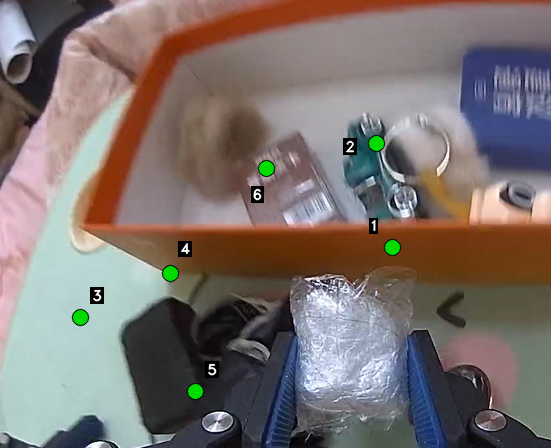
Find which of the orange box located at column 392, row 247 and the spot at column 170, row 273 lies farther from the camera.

the spot at column 170, row 273

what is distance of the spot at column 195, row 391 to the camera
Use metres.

0.159 metres

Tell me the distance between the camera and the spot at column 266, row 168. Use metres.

0.201 metres

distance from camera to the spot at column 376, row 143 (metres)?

0.173 metres

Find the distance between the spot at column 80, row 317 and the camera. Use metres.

0.252 metres

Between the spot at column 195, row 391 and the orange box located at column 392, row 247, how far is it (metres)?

0.101 metres

